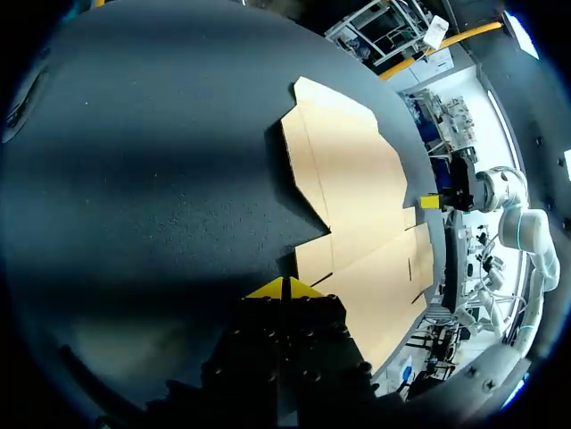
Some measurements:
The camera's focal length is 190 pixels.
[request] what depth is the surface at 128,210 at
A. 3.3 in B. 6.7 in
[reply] A
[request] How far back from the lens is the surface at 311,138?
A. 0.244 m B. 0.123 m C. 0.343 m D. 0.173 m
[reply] D
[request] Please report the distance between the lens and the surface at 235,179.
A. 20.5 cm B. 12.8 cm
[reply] B
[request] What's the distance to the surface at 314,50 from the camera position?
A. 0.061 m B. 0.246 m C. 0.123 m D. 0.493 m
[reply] B
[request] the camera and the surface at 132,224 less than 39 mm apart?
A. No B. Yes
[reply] A
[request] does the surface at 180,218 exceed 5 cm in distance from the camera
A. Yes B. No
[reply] A
